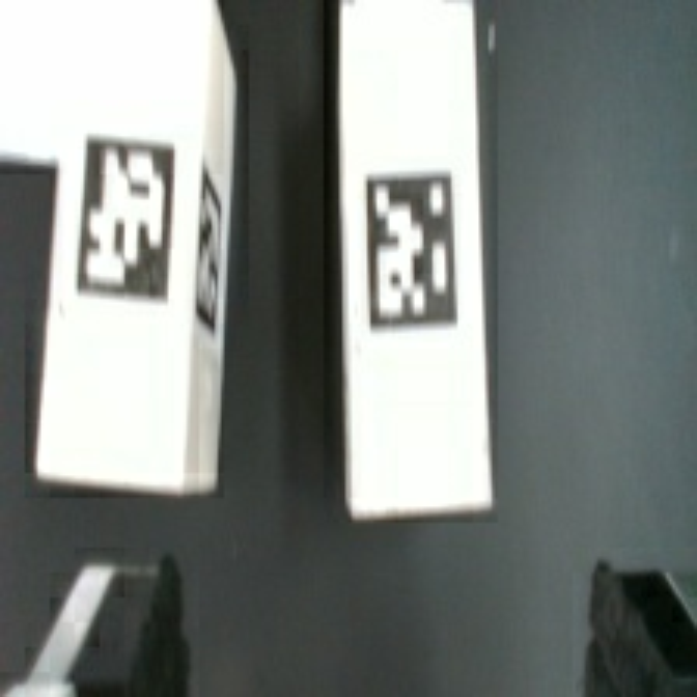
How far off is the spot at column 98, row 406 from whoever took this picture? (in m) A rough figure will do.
0.10
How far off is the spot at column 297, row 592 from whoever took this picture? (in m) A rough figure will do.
0.13
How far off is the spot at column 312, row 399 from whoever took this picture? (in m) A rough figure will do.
0.13
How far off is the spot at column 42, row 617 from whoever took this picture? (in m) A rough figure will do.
0.13
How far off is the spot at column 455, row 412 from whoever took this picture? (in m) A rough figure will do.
0.10
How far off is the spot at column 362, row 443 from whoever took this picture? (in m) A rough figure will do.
0.10
